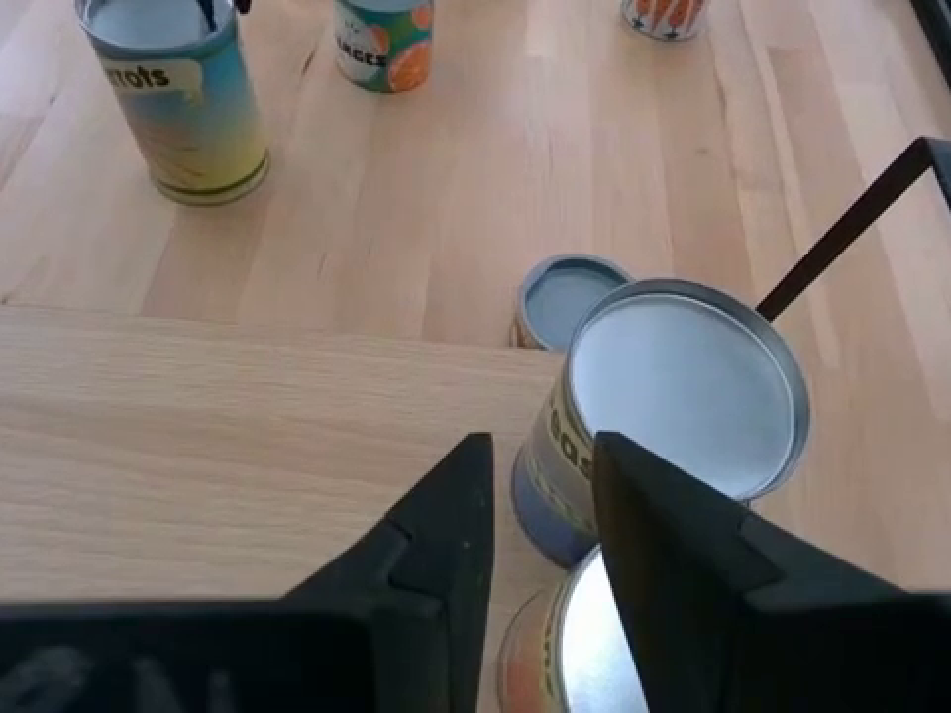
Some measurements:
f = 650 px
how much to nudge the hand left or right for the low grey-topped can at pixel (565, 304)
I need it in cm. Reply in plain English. Looks like 2.8 cm right.
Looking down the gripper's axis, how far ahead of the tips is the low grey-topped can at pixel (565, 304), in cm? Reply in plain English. Around 21.5 cm to go.
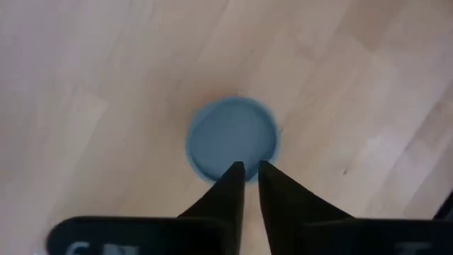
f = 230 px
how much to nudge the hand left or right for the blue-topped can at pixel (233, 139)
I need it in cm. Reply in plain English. Looks like 0.7 cm left.
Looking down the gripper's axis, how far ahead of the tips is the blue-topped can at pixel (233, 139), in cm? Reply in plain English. Around 4.8 cm to go.
